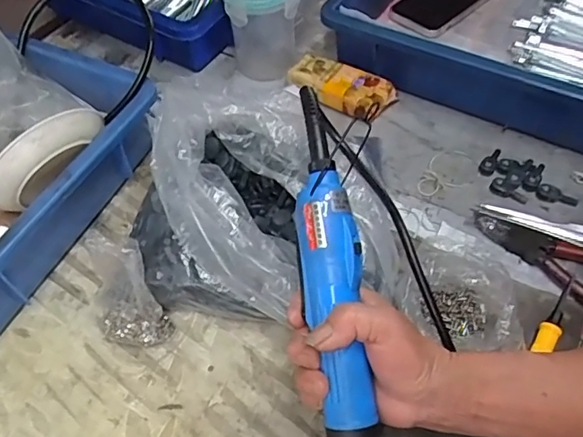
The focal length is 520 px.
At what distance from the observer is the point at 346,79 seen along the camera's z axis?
1.730 feet

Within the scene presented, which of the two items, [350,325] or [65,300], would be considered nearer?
[350,325]

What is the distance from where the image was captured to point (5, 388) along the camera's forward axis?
1.296 feet

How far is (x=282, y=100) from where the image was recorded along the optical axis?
1.306 feet

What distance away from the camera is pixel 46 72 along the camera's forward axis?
20.02 inches

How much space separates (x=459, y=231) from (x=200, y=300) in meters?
0.228

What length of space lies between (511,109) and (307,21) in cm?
26.1

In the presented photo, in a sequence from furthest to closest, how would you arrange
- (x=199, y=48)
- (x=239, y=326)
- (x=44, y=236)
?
(x=199, y=48) > (x=44, y=236) > (x=239, y=326)

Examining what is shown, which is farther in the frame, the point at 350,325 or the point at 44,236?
the point at 44,236

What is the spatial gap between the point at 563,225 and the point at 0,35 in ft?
1.706

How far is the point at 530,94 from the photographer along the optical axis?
45.2 centimetres

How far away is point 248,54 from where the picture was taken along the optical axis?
23.02 inches

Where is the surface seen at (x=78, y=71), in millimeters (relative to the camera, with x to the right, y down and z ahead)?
(-205, -142, 496)

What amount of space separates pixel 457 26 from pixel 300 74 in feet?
0.631

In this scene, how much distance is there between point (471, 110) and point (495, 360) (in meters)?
0.280

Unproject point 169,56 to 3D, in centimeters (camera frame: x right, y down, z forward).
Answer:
(-13.8, -18.4, 58.6)

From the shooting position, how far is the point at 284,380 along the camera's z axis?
0.389 metres

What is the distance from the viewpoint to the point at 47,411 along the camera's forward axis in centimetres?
38.5

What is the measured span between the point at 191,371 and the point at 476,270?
22.7cm

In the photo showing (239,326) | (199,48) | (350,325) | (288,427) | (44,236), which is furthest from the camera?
(199,48)

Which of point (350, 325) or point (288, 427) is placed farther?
point (288, 427)

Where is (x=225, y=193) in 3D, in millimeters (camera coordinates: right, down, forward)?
(-52, -20, 404)

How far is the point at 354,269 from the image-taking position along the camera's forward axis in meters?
0.330
